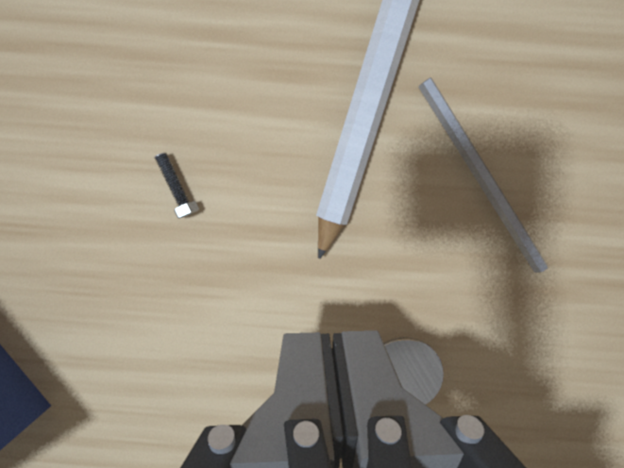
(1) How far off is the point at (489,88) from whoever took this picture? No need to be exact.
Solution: 113 millimeters
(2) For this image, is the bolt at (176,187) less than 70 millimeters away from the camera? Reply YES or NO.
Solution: NO
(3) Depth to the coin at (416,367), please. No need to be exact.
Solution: 123 millimeters
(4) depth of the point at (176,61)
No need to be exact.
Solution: 112 millimeters
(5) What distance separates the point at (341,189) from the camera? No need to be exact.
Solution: 109 millimeters
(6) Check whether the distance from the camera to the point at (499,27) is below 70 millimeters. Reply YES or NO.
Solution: NO
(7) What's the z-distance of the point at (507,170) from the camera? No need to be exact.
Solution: 116 millimeters
